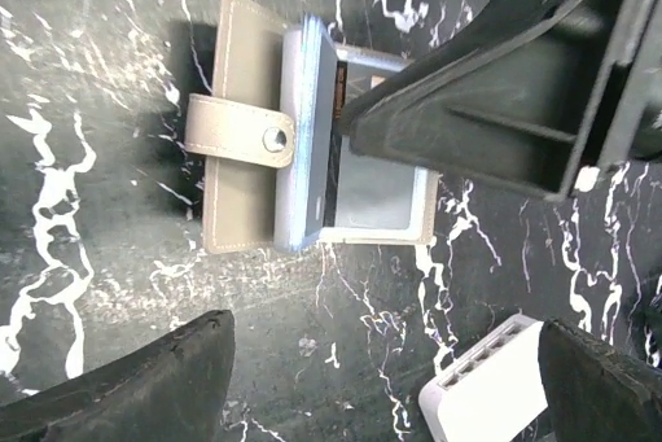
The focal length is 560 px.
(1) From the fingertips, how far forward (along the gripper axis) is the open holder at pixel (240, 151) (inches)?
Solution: approx. 3.3 inches
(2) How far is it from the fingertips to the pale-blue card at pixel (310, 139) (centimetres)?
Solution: approx. 11.1 centimetres
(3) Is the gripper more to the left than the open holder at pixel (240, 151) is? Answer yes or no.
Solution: no
